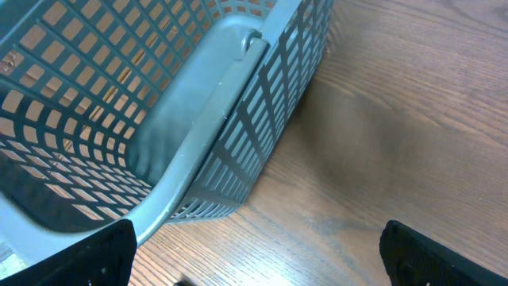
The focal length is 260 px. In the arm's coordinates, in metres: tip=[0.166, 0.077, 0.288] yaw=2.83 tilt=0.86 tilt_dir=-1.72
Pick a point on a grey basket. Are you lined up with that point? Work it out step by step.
Grey basket: at (152, 86)
Going straight down, the gripper lands at: (292, 246)
Error right in the picture: about -0.224 m
Error up in the picture: about 0.253 m
Picture right, in the arm's axes = (cos(yaw), sin(yaw)) = (cos(2.83), sin(2.83)) = (-0.952, 0.307)
Picture up, in the arm's axes = (-sin(yaw), cos(yaw)) = (-0.307, -0.952)
Move = error right * picture right + error up * picture up = -0.224 * (-0.952, 0.307) + 0.253 * (-0.307, -0.952) = (0.136, -0.310) m
Goal = tip + move = (0.166, 0.077) + (0.136, -0.310) = (0.302, -0.233) m
Distance to move = sqrt(0.136^2 + (-0.310)^2) = 0.339 m
Lined up (within 0.02 m)? 0.339 >= 0.02, so no
